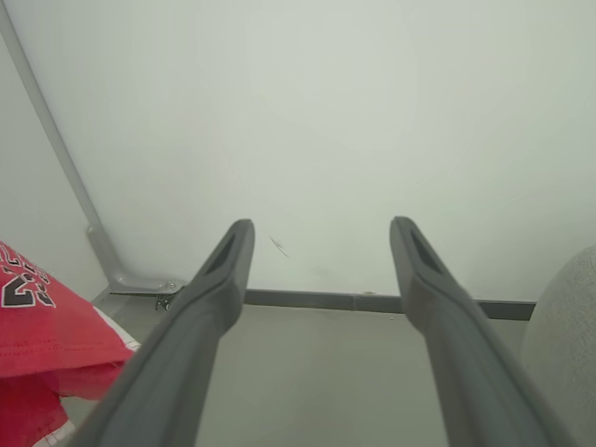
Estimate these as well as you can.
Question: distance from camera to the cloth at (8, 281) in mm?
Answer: 229 millimetres

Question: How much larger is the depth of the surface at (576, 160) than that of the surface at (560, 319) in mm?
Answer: 192 millimetres

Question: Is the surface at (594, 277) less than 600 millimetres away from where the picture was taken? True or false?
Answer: true

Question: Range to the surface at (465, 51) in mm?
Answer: 533 millimetres

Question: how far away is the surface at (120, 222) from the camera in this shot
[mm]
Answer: 934 millimetres

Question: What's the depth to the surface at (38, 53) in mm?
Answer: 779 millimetres

